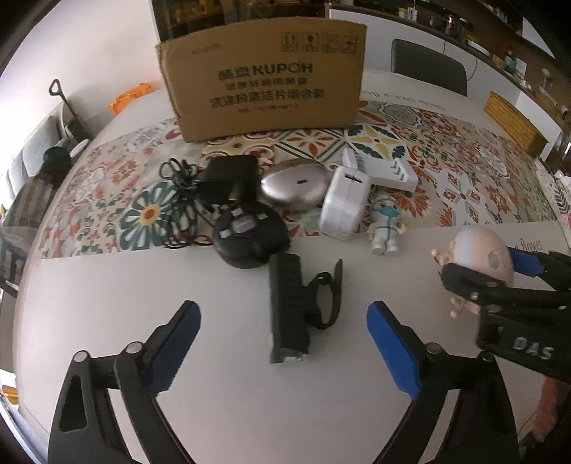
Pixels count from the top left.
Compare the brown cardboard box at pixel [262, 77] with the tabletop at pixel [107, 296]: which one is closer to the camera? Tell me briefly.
Going with the tabletop.
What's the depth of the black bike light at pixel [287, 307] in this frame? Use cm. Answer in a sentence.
I'd estimate 12 centimeters.
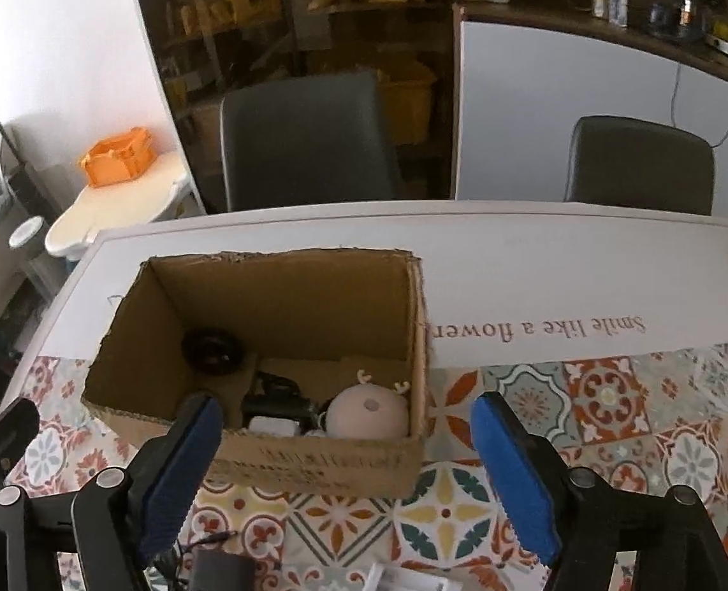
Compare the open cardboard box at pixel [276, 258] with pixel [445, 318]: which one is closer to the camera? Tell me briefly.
Going with the open cardboard box at pixel [276, 258].
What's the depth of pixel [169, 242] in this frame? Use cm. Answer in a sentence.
I'd estimate 58 centimeters.
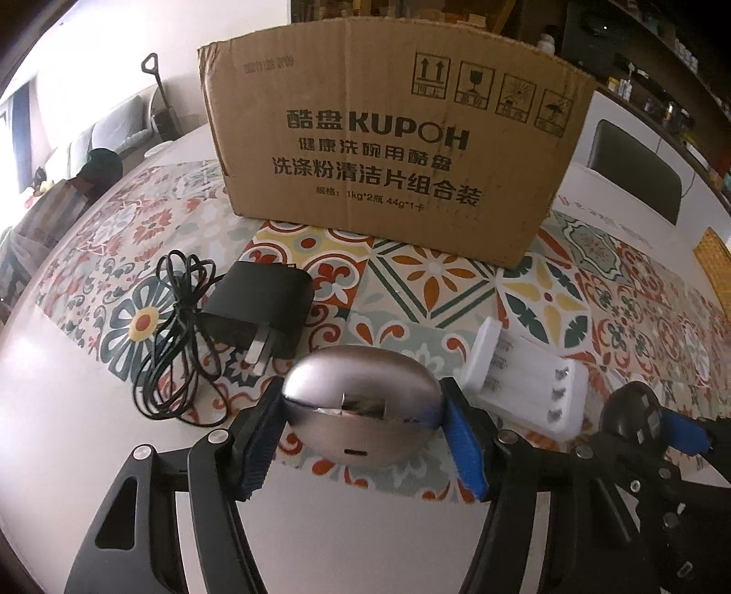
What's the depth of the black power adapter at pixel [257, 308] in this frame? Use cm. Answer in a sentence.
I'd estimate 13 centimeters.
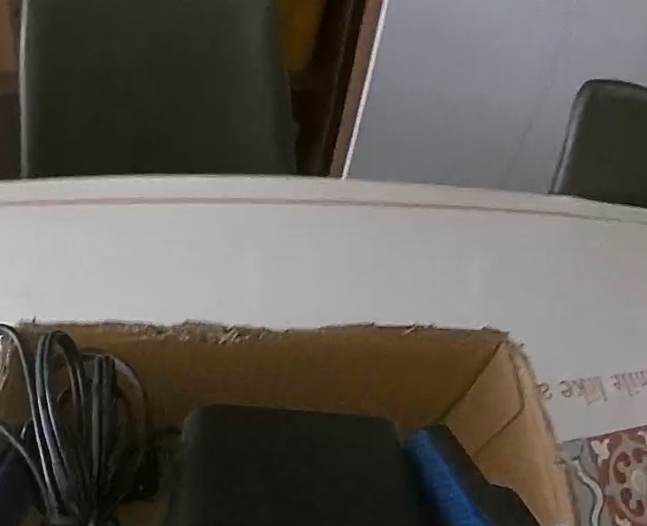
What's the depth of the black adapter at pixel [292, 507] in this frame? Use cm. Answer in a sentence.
I'd estimate 9 centimeters.
